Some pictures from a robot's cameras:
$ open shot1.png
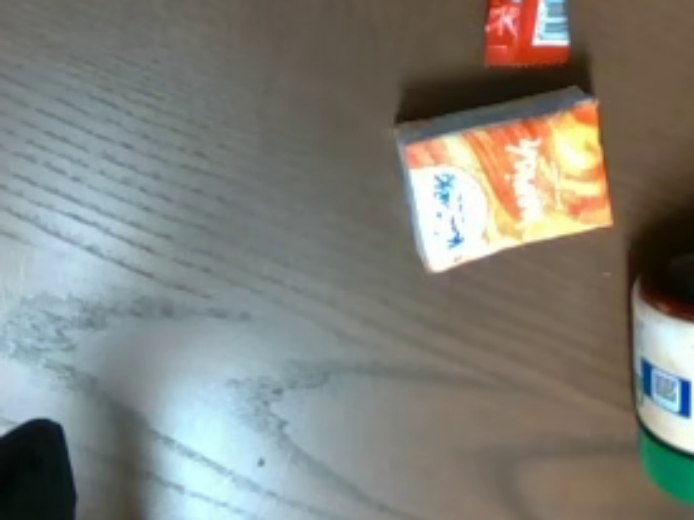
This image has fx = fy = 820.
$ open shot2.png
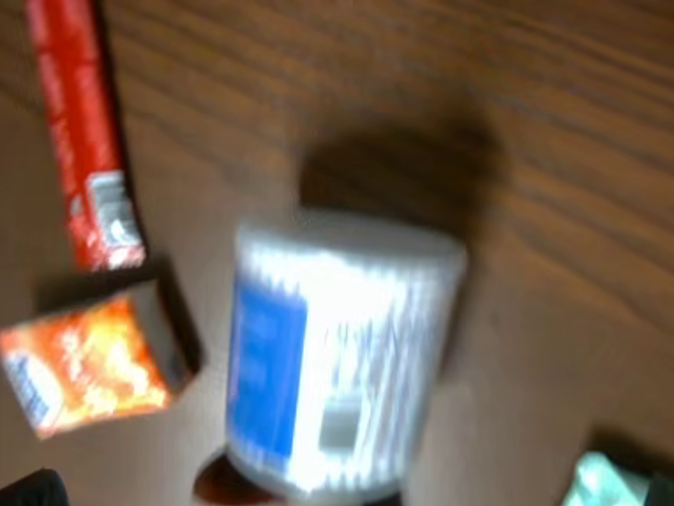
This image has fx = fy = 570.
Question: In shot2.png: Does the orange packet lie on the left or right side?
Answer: left

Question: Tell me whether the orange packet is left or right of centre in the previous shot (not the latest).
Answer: right

